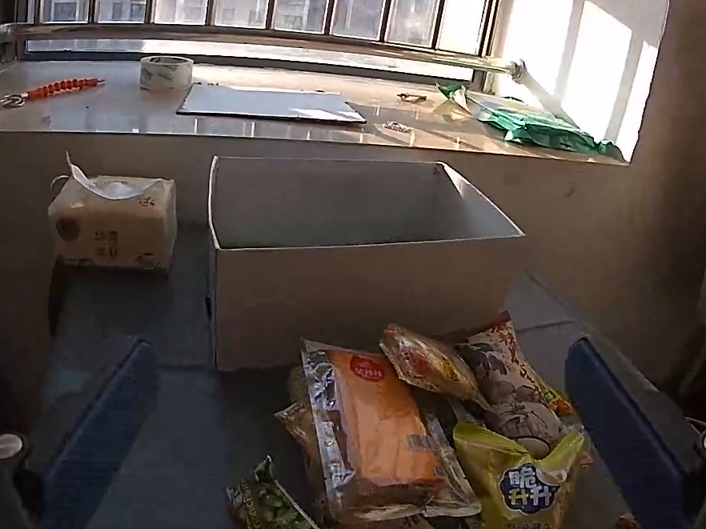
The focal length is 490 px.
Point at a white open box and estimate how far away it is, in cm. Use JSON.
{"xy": [359, 275], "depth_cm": 38.9}
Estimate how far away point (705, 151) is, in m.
0.89
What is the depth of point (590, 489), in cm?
30.9
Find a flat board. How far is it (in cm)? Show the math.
Location: (271, 106)
Opposite edges: (185, 98), (353, 109)
Span in the image = √((353 − 185)² + (109 − 98)²) = 168 px
True span ≈ 27.5 cm
Distance from the camera = focal length × true span ÷ span in the image = 490 × 27.5 ÷ 168 = 80.2 cm
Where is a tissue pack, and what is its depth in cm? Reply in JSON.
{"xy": [110, 226], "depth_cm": 45.5}
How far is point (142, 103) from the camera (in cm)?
68.2
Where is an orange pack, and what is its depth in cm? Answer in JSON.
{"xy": [384, 426], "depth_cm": 27.1}
